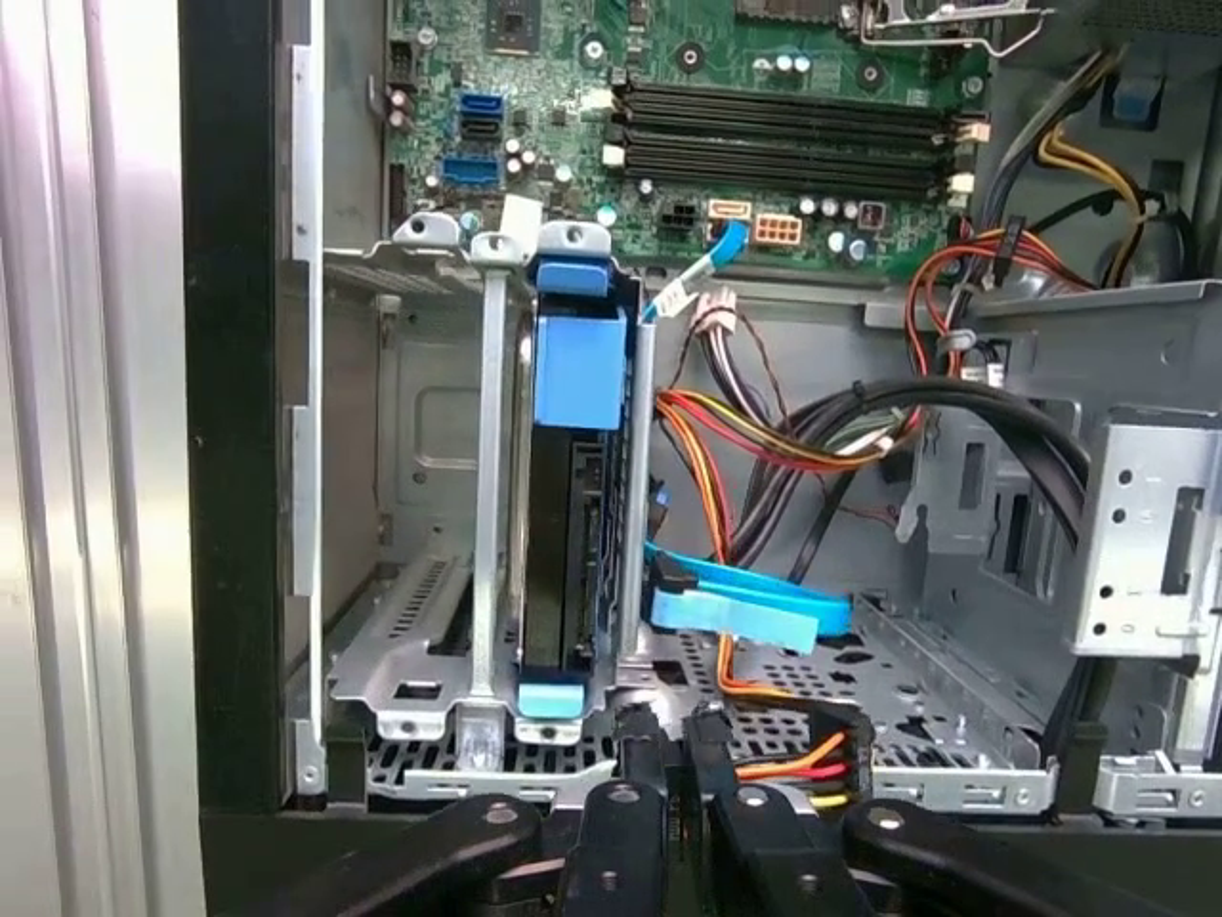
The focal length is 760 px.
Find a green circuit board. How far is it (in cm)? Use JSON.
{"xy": [548, 77], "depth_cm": 30.9}
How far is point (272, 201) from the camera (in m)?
0.159
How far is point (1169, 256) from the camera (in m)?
0.336
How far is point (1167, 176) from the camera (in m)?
0.338
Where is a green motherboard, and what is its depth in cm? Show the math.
Position in the image: (655, 119)
Edge pixels: (392, 111), (969, 148)
Apparent size = sqrt((969 - 392)^2 + (148 - 111)^2) = 578 px
Actual size ≈ 23.7 cm
Depth = focal length * actual size / apparent size = 760 * 23.7 / 578 = 31.2 cm
